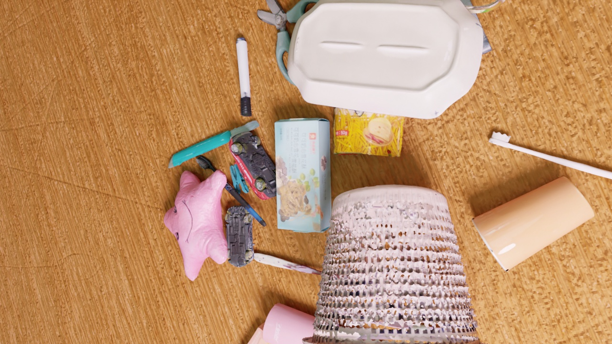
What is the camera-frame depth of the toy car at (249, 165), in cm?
72.0
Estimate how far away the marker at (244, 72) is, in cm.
73.5
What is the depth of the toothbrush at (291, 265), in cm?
72.3
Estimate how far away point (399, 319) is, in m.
0.66
